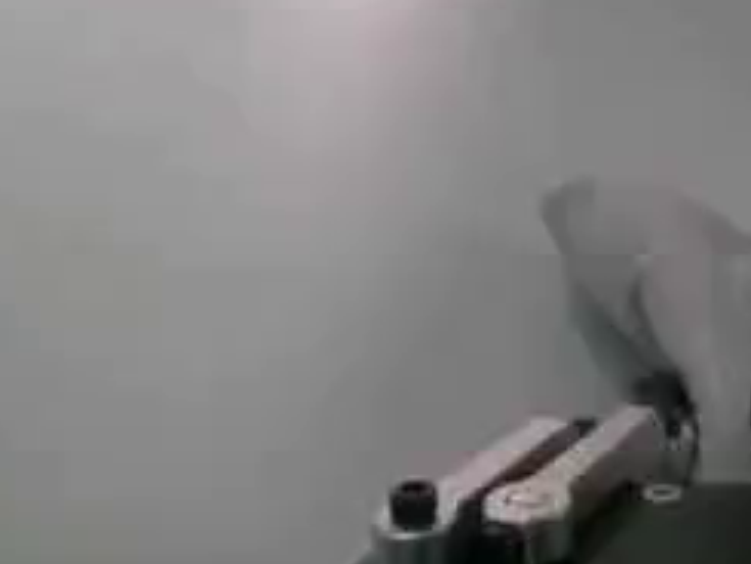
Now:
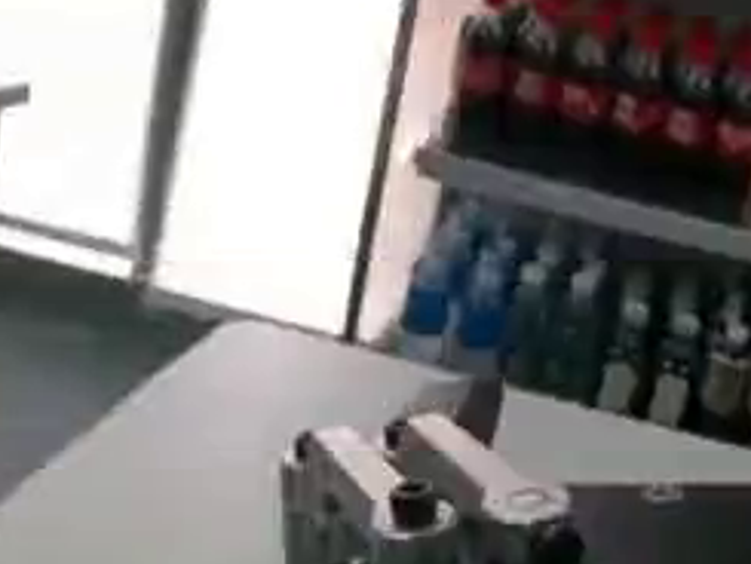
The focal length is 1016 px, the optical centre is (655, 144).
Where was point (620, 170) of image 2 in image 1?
out of view
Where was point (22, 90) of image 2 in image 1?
out of view
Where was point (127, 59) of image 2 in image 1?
out of view
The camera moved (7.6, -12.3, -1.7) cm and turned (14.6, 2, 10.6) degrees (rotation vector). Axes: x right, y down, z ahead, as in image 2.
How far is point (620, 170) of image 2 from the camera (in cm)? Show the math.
Same point in image 1: out of view, so can't triangulate
Depth ≈ 140.9 cm
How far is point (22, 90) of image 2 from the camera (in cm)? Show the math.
Same point in image 1: out of view, so can't triangulate
Depth ≈ 103.2 cm
